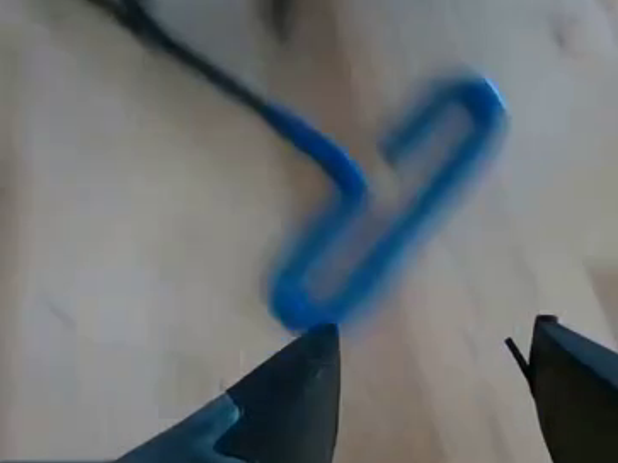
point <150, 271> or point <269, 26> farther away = Point <269, 26>
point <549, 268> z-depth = 15.9cm
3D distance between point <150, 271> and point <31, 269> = 3.3cm
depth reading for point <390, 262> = 16.1cm
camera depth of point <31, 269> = 16.9cm
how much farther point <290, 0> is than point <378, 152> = 2.9cm
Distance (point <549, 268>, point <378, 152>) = 6.5cm
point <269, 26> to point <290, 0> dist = 1.4cm
